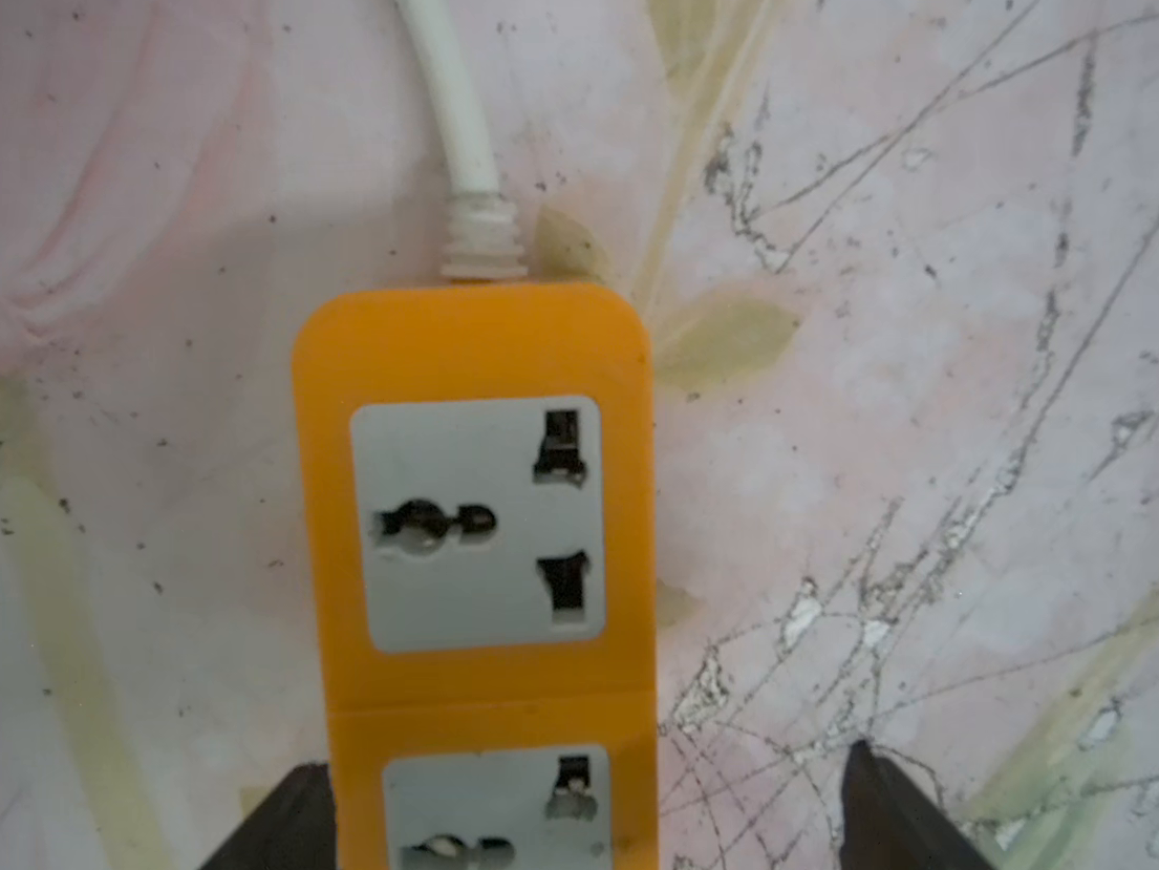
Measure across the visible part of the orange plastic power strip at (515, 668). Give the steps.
True size ≈ 4.6 cm
Endpoints: (323, 671), (653, 666)
Apparent size = sqrt((653 - 323)^2 + (671 - 666)^2) = 330 px
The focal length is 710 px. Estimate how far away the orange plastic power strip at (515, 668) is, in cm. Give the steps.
Depth = focal length * true size / apparent size = 710 * 4.6 / 330 = 9.9 cm
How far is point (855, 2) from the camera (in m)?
0.12
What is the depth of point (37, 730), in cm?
13.2
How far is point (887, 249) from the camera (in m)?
0.13
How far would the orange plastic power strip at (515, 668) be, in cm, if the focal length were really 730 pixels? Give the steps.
Depth = focal length * true size / apparent size = 730 * 4.6 / 330 = 10.2 cm
